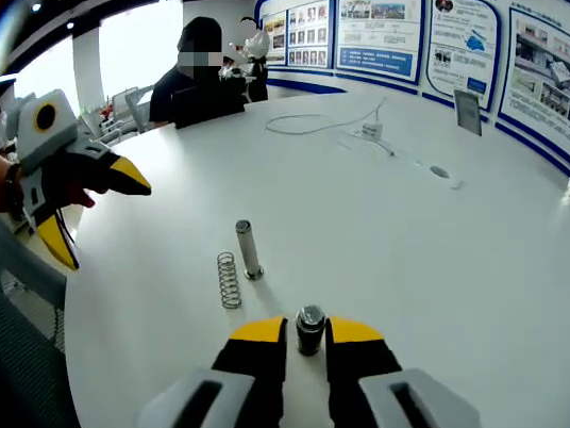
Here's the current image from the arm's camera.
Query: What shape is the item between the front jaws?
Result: It is roughly cylindrical with a rounded top.
Query: am i right that the spot at pixel (385,323) is further from camera than the spot at pixel (200,302)
Return a boolean.
Result: False
Query: Find the depth of the spot at pixel (198,248). [m]
Result: Approx. 0.218 m
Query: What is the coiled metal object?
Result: A spring
Query: which one closer to camera, the spot at pixel (327,158) or the spot @ (312,325)?
Result: The spot @ (312,325)
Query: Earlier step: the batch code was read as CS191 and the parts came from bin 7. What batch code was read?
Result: CS191
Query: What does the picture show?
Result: A gripper with yellow-tipped jaws holds a small metal part over a white table with a spring and a metal pin, while another gripper is at the left and a person sits in the background.
